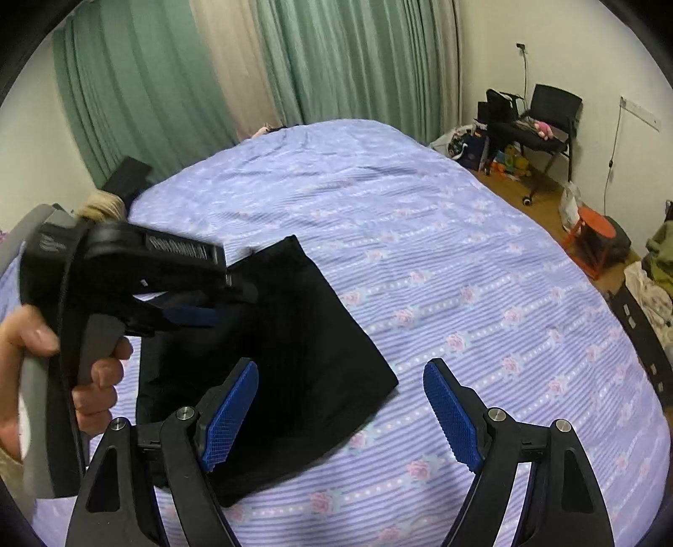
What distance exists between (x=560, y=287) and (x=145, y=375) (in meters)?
0.566

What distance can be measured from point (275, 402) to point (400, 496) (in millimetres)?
139

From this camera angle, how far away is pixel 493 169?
1669 millimetres

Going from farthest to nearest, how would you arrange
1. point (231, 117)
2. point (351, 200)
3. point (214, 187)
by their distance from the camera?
point (231, 117), point (214, 187), point (351, 200)

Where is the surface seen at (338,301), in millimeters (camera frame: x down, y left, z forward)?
(14, 3, 287)

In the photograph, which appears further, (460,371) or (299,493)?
(460,371)

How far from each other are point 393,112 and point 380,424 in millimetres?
2207

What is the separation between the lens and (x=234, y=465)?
17.8 cm

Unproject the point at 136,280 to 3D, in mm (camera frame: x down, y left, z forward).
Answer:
(-4, 100, 98)

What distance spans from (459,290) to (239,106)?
1984 millimetres

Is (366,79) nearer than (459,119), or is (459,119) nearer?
(366,79)

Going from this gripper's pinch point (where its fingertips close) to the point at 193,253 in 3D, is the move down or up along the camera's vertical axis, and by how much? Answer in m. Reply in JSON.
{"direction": "up", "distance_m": 0.054}

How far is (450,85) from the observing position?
1597mm

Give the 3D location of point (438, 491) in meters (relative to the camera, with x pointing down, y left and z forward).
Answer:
(0.166, -0.080, 0.155)

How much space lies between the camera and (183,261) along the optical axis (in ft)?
0.341

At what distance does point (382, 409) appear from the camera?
8.49 inches

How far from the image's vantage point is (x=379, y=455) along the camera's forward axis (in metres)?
0.187

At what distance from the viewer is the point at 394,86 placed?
1562 millimetres

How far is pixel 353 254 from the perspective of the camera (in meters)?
0.359

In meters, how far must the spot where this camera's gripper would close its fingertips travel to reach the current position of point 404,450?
0.127

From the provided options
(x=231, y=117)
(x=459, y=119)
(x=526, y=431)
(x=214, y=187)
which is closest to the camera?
(x=526, y=431)

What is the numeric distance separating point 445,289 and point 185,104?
7.050ft

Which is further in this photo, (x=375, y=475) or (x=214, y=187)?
(x=214, y=187)

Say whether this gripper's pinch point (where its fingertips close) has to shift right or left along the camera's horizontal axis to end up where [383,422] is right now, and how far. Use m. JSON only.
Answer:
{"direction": "right", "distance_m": 0.036}

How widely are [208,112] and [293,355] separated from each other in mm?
2053

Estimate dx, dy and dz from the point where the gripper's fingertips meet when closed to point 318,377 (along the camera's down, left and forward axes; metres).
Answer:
(0.044, 0.022, 0.099)

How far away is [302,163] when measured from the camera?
64.3cm
